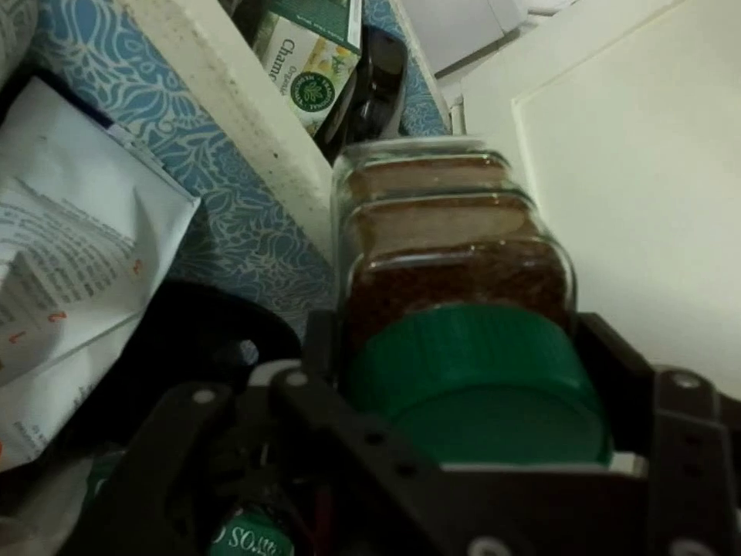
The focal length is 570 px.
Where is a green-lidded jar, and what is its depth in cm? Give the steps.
Location: (457, 276)
Opposite edges: (340, 311), (575, 296)
Size in the image = sqrt((575 - 340)^2 + (311 - 296)^2) = 235 px
Actual size: about 6.2 cm
Distance = focal length * actual size / size in the image = 570 * 6.2 / 235 = 15.0 cm
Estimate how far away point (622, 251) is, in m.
0.33
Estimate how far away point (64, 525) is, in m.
0.19
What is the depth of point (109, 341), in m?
0.18
